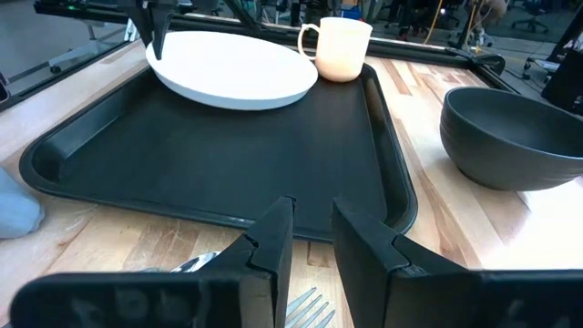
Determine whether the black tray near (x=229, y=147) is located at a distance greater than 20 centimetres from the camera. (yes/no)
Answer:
yes
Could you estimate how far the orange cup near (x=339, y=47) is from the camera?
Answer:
47.6 centimetres
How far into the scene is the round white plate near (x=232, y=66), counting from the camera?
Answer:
53.6 centimetres
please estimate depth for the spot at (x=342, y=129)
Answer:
39.9 centimetres
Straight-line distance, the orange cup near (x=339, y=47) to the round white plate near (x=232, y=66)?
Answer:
19.3 centimetres
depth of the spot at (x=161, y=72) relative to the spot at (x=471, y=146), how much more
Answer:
11.5 centimetres
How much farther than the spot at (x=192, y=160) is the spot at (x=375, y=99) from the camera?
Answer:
13.1 centimetres
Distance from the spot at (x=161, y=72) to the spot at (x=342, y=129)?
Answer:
25.9 centimetres
